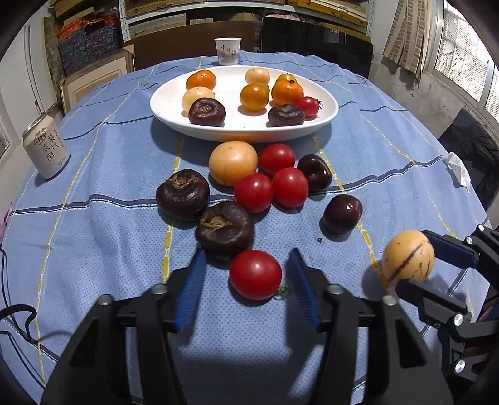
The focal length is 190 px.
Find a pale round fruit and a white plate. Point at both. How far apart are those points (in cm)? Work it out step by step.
Pale round fruit: at (234, 159), depth ≈ 15.0 cm
White plate: at (248, 130), depth ≈ 15.2 cm
Offset across the image ≈ 2.9 cm
Depth offset = 15.2 − 15.0 = 0.2 cm
Total distance = √(offset across the image² + depth offset²) = √(2.9² + 0.2²) = 2.9 cm
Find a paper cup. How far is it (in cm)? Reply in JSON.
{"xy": [227, 47], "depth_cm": 37.2}
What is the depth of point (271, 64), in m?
0.45
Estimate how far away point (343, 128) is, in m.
0.23
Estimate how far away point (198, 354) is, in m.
0.09
